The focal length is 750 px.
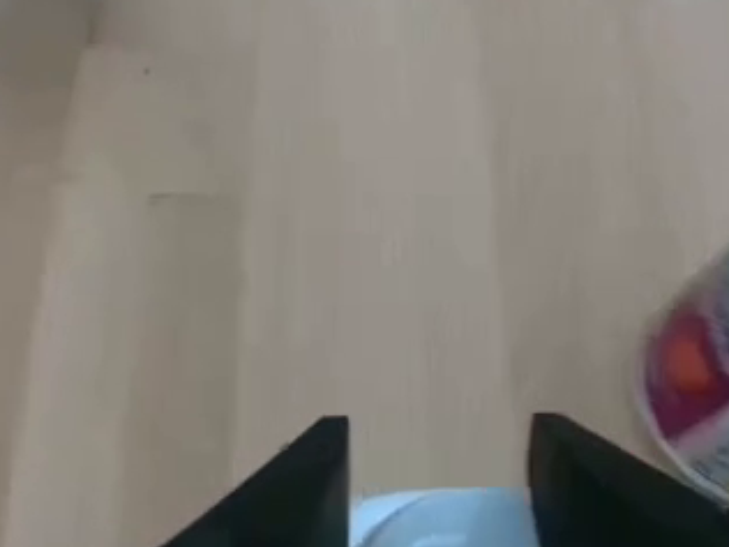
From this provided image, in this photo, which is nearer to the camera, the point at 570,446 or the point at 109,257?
the point at 570,446

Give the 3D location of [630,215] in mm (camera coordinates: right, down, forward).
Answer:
(86, -18, 241)

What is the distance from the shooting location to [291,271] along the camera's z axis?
0.702ft

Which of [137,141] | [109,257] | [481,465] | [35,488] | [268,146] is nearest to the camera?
[481,465]

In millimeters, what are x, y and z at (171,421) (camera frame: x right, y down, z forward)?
(-87, 67, 333)

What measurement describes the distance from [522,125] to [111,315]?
0.696 feet

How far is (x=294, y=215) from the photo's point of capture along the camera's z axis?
223mm

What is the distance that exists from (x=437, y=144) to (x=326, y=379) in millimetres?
90

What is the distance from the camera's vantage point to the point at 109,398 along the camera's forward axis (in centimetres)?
33.4

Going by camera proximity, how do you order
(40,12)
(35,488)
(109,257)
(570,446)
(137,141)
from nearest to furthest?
(570,446) < (35,488) < (109,257) < (137,141) < (40,12)

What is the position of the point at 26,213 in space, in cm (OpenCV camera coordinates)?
(-16.9, -3.0, 37.4)

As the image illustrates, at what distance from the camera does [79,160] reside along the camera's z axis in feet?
1.29

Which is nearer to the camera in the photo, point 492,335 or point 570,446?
point 570,446

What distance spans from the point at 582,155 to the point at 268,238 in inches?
4.30

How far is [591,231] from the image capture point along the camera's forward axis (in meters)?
0.24

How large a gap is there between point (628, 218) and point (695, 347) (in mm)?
72

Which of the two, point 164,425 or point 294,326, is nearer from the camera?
point 294,326

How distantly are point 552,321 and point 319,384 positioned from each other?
0.234 feet

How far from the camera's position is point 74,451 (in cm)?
32.0

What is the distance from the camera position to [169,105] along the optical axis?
0.42 meters

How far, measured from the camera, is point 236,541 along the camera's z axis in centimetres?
6.6

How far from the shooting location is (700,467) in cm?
18.9

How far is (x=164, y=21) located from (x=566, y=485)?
0.43 meters
